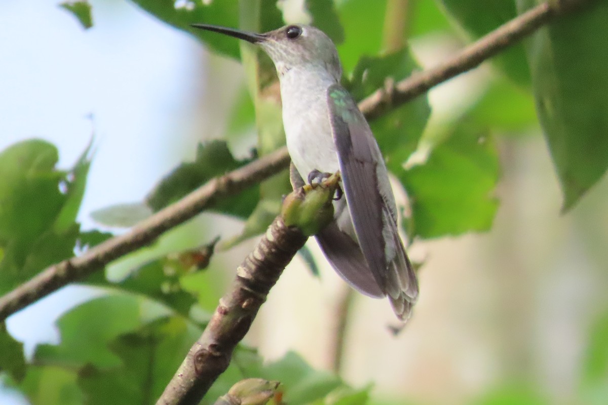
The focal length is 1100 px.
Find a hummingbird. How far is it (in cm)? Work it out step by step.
Location: (331, 152)
Edge pixels: (282, 28), (404, 320)
Apparent size = sqrt((404 - 282)^2 + (320 - 28)^2) = 316 px
True size ≈ 8.8 cm
Distance from the camera = focal length * true size / apparent size = 1100 * 8.8 / 316 = 30.6 cm
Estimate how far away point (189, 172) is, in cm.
35.4
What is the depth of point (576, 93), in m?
0.35
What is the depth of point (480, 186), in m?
0.40
